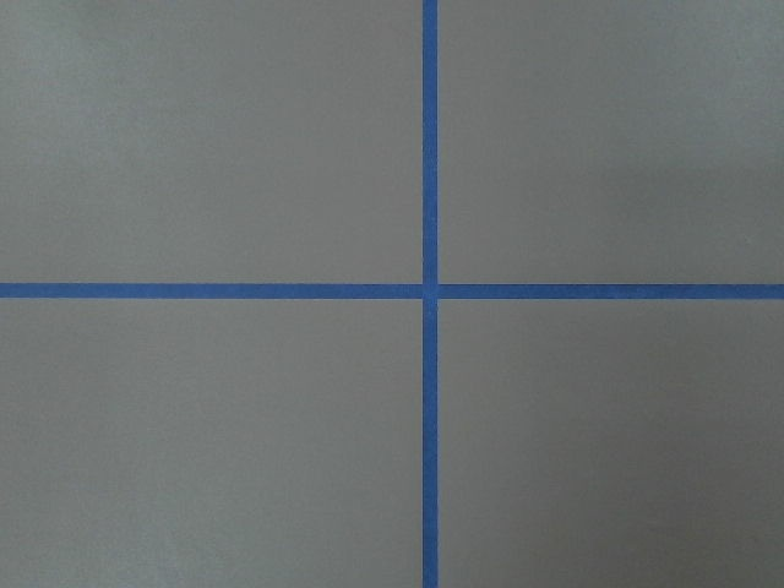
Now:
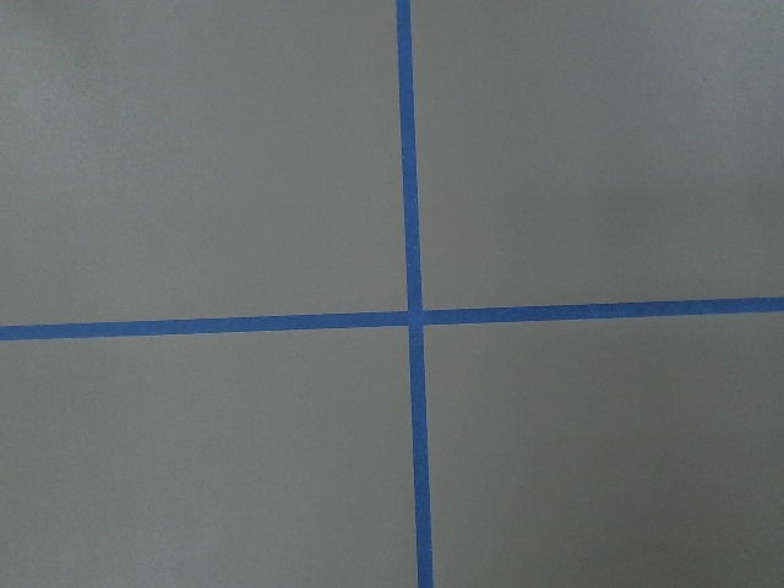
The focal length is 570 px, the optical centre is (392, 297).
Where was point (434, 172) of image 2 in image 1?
[455, 141]
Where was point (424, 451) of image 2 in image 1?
[434, 427]
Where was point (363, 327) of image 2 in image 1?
[376, 299]
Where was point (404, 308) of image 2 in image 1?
[419, 280]
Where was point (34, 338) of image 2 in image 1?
[38, 297]
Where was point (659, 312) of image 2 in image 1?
[680, 295]
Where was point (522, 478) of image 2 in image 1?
[532, 458]
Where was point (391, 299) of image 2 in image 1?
[406, 271]
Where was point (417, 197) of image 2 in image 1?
[436, 167]
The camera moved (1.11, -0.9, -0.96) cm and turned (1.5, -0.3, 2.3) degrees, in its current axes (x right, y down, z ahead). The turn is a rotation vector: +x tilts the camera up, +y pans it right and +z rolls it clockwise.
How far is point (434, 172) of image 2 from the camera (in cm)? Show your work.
Match in image 1: (455, 141)
Lens distortion: small
Without the rotation = (455, 141) rotated by (-1.5, 0.3, -2.3) degrees = (452, 154)
Parallax in x = 452 − 434 = 18 px
Pixels from centre = 452 − 392 = 60 px
Depth = (focal length × move right − pixels from centre × move ahead) ÷ parallax = (570 × 1.11 − 60 × (-0.96)) ÷ 18 = (632.7 − (-57.6)) ÷ 18 = 690.3 ÷ 18 = 38.3 cm
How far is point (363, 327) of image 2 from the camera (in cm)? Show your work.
Match in image 1: (376, 299)
Lens distortion: small
Without the rotation = (376, 299) rotated by (-1.5, 0.3, -2.3) degrees = (379, 315)
Parallax in x = 379 − 363 = 16 px
Pixels from centre = 379 − 392 = -13 px
Depth = (focal length × move right − pixels from centre × move ahead) ÷ parallax = (570 × 1.11 − (-13) × (-0.96)) ÷ 16 = (632.7 − 12.48) ÷ 16 = 620.22 ÷ 16 = 38.8 cm
